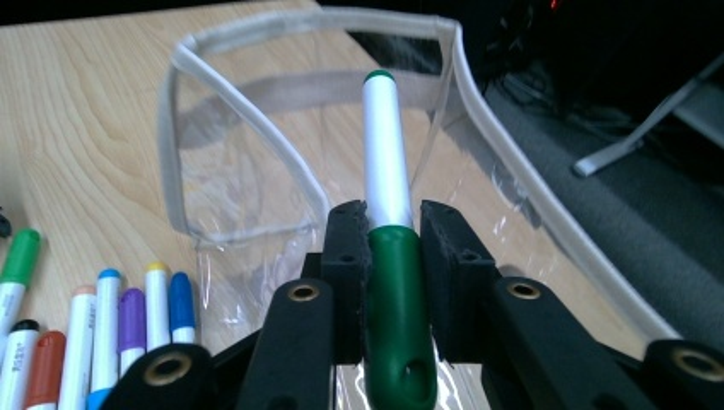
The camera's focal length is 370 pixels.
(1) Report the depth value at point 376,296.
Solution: 9.0 centimetres
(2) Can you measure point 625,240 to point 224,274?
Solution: 151.6 centimetres
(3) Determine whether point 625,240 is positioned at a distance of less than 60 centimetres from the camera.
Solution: no
